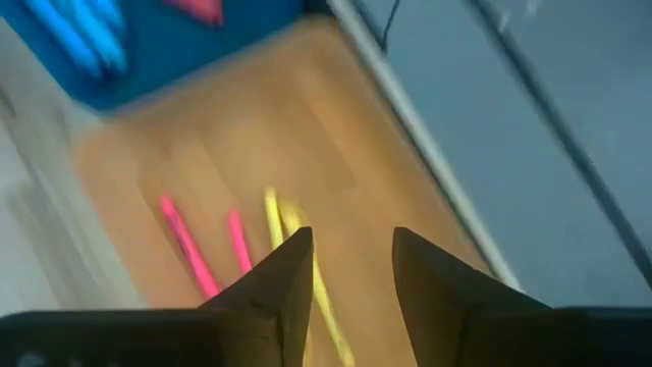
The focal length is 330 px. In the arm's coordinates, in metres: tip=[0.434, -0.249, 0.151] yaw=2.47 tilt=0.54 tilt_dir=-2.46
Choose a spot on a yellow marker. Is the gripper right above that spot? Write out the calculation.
Yellow marker: pixel (290, 213)
Spot straight below the gripper: (309, 241)
Offset right in the picture ≈ -0.016 m
Offset up in the picture ≈ 0.023 m
Picture right, in the arm's axes = (cos(yaw), sin(yaw)) = (cos(2.47), sin(2.47)) = (-0.783, 0.622)
Picture up, in the arm's axes = (-sin(yaw), cos(yaw)) = (-0.622, -0.783)
Move = offset right · picture right + offset up · picture up = -0.016 · (-0.783, 0.622) + 0.023 · (-0.622, -0.783) = (-0.002, -0.028) m
Target = tip + move = (0.434, -0.249) + (-0.002, -0.028) = (0.432, -0.277) m
Length of the move = √((-0.002)² + (-0.028)²) = 0.028 m
Lined up (within 0.02 m)? 0.028 ≥ 0.02, so no
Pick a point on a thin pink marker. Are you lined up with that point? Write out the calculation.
Thin pink marker: pixel (205, 279)
Spot straight below the gripper: (309, 241)
Offset right in the picture ≈ -0.079 m
Offset up in the picture ≈ -0.028 m
Picture right, in the arm's axes = (cos(yaw), sin(yaw)) = (cos(2.47), sin(2.47)) = (-0.783, 0.622)
Picture up, in the arm's axes = (-sin(yaw), cos(yaw)) = (-0.622, -0.783)
Move = offset right · picture right + offset up · picture up = -0.079 · (-0.783, 0.622) + (-0.028) · (-0.622, -0.783) = (0.079, -0.027) m
Target = tip + move = (0.434, -0.249) + (0.079, -0.027) = (0.513, -0.276) m
Length of the move = √(0.079² + (-0.027)²) = 0.083 m
Lined up (within 0.02 m)? 0.083 ≥ 0.02, so no
